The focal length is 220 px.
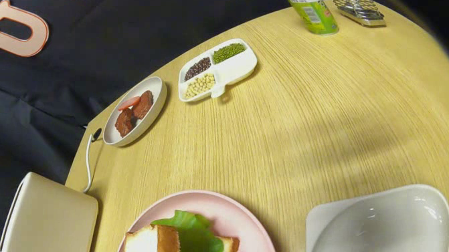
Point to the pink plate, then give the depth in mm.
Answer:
(254,245), 160 mm

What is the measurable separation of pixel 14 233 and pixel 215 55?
19.48 inches

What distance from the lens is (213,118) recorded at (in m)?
0.324

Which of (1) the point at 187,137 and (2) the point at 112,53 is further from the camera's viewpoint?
(2) the point at 112,53

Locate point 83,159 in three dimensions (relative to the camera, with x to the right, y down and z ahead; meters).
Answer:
(-0.415, 0.099, 0.548)

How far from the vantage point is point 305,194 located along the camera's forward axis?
0.182 meters

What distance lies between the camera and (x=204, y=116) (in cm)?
34.0

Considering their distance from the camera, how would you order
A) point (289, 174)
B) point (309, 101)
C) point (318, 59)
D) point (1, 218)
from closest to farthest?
point (289, 174), point (309, 101), point (318, 59), point (1, 218)

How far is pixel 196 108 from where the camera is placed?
1.206 ft

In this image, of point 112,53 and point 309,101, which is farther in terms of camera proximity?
point 112,53

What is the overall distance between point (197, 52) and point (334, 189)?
479 mm

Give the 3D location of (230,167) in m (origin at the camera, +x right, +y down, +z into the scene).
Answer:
(0.008, 0.054, 0.248)

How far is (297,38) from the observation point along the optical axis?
0.344 meters

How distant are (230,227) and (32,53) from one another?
0.961 m

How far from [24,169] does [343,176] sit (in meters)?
1.144

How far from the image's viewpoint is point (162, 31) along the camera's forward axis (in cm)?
61.0

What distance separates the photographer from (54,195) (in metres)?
0.254

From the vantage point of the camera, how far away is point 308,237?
147mm
